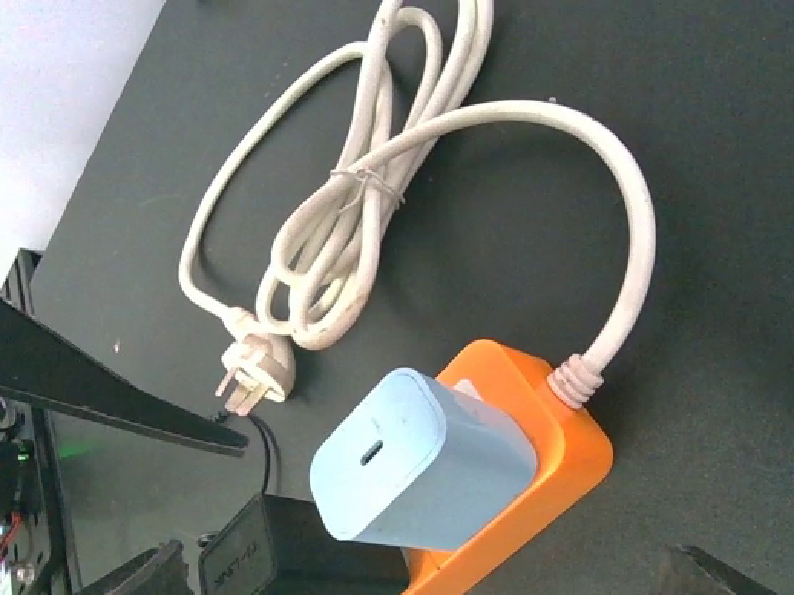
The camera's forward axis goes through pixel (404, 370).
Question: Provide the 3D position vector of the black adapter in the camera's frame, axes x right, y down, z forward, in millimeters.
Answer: (-32, 51, 148)

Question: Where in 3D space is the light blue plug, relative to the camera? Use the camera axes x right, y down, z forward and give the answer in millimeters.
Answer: (5, 20, 131)

